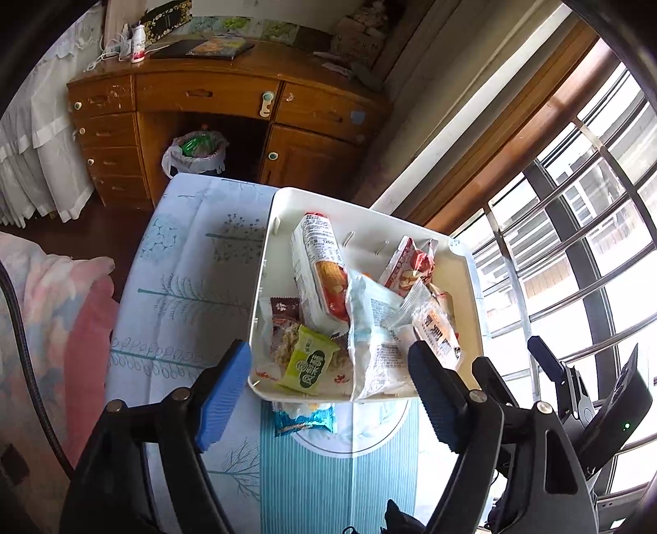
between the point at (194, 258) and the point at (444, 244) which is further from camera the point at (444, 244)
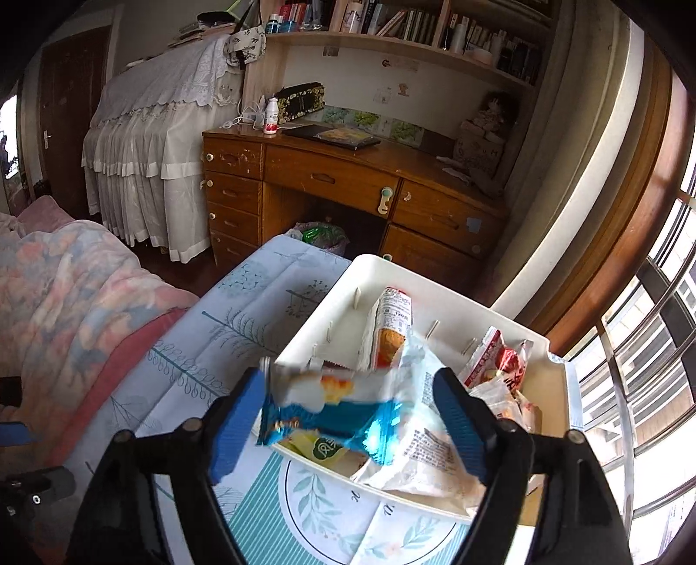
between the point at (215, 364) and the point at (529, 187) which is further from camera the point at (529, 187)
